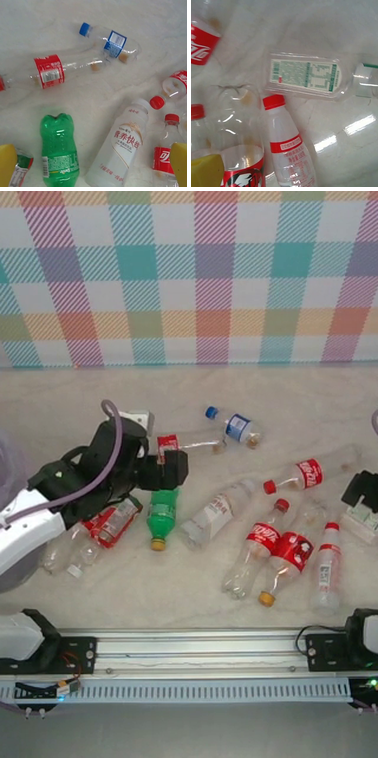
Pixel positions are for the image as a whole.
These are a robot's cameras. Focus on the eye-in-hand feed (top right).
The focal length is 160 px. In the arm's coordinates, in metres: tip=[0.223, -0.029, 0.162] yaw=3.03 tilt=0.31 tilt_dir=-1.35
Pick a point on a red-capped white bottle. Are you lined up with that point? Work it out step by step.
Red-capped white bottle: pixel (290, 153)
Where the gripper would land: (311, 107)
Gap right in the image ≈ -0.025 m
Gap up in the image ≈ -0.053 m
Image right, in the arm's axes = (cos(yaw), sin(yaw)) = (cos(3.03), sin(3.03)) = (-0.994, 0.111)
Image up, in the arm's axes = (-sin(yaw), cos(yaw)) = (-0.111, -0.994)
Move = gap right * image right + gap up * image up = -0.025 * (-0.994, 0.111) + (-0.053) * (-0.111, -0.994) = (0.031, 0.050) m
Goal = tip + move = (0.223, -0.029) + (0.031, 0.050) = (0.254, 0.021) m
Length of the move = sqrt(0.031^2 + 0.050^2) = 0.059 m
Lined up (within 0.02 m)? 0.059 >= 0.02, so no
